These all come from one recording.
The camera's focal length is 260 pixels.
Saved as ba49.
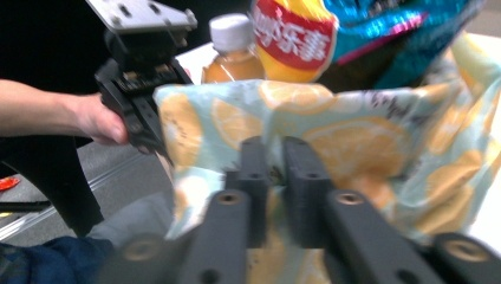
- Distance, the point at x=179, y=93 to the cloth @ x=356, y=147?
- 84 millimetres
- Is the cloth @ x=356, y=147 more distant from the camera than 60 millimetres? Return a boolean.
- true
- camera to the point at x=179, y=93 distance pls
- Roughly 126 millimetres.
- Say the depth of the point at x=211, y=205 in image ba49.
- 65 millimetres from the camera.
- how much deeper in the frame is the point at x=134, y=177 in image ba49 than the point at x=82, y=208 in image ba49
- My estimate is 915 millimetres.
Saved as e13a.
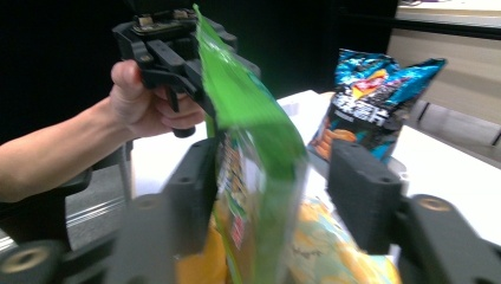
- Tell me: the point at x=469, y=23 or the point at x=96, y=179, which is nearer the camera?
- Should be the point at x=469, y=23.
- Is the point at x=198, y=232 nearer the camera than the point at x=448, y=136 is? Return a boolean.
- true
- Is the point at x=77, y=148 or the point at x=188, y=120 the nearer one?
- It's the point at x=188, y=120.
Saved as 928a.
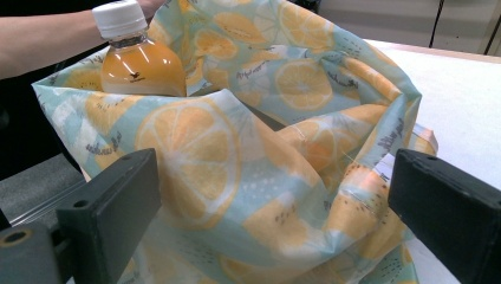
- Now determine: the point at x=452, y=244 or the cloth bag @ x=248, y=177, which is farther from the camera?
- That's the cloth bag @ x=248, y=177.
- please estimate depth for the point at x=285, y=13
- 185 millimetres from the camera.
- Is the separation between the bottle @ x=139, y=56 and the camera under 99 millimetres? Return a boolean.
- false
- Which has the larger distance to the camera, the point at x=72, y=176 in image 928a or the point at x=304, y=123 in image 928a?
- The point at x=72, y=176 in image 928a, by depth.
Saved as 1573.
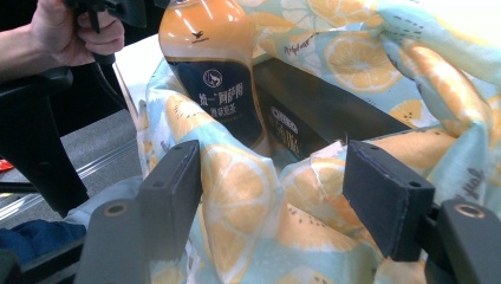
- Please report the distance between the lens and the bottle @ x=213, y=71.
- Maybe 157 millimetres.
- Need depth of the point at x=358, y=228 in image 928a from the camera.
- It's about 101 millimetres away.
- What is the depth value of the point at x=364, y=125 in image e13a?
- It's 358 millimetres away.
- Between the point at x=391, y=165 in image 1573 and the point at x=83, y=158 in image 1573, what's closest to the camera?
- The point at x=391, y=165 in image 1573, it seems.
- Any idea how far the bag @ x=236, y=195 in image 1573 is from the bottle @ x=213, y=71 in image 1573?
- It comes to 99 millimetres.
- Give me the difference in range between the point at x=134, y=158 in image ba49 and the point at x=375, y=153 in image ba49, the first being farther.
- by 1451 millimetres
